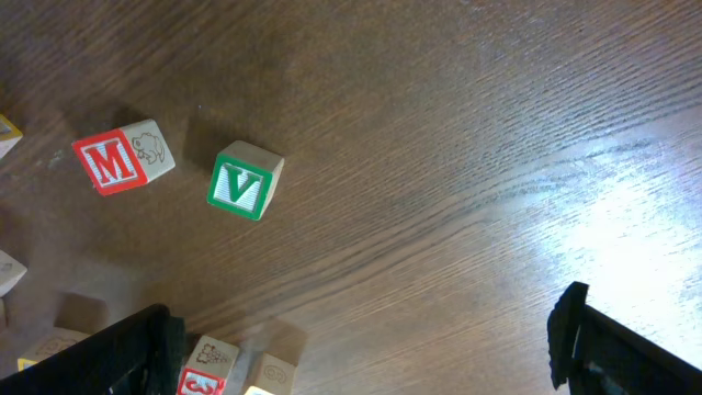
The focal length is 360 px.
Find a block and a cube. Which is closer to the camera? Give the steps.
Block: at (247, 166), depth ≈ 18.0 cm
Cube: at (213, 357), depth ≈ 25.3 cm
Comparison: 18.0 < 25.3
Closer to the camera: block
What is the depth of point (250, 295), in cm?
24.8
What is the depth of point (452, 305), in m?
0.245
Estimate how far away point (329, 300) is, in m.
0.247
